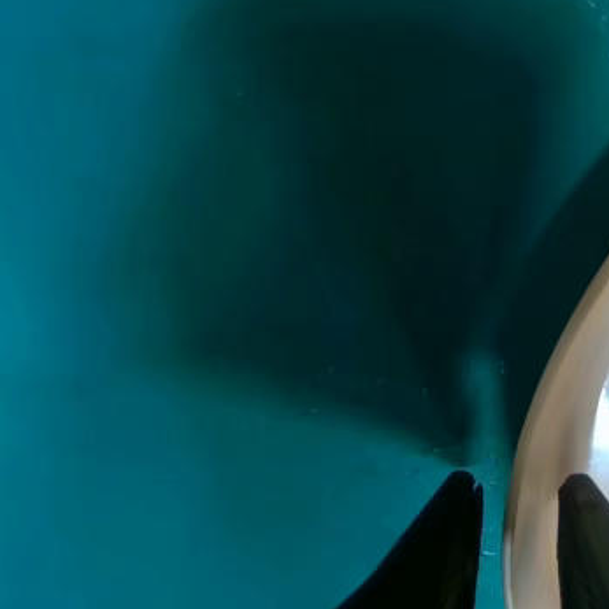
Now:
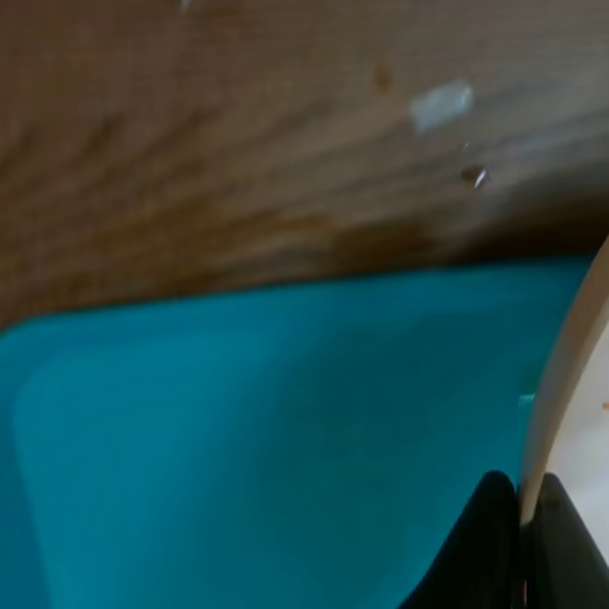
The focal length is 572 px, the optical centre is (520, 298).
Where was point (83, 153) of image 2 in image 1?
out of view
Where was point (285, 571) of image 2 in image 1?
[240, 522]
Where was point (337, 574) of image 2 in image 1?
[364, 538]
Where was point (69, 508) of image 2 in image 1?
out of view
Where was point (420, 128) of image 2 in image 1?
out of view
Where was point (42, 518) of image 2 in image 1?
out of view
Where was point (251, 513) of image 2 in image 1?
[145, 390]
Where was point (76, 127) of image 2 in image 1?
out of view
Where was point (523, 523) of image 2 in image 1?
on the gripper
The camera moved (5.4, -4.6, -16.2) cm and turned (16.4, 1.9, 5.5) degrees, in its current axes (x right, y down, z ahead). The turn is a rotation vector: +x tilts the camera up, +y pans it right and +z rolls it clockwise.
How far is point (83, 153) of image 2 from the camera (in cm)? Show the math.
In image 1: out of view, so can't triangulate
Depth by eye ≈ 22.6 cm
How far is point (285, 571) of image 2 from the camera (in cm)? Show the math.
In image 1: (240, 522)
Lens distortion: small
Without the rotation = (240, 522) rotated by (-16.4, -1.9, -5.5) degrees = (197, 783)
Shift in y = 783 - 571 = 212 px
Pixels from centre = 783 - 298 = 485 px
Depth = (focal length · move down - pixels from centre · move ahead) / shift = (572 · (-4.6) - 485 · (-16.2)) / 212 = (-2631.2 - (-7857)) / 212 = 5225.8 / 212 = 24.7 cm
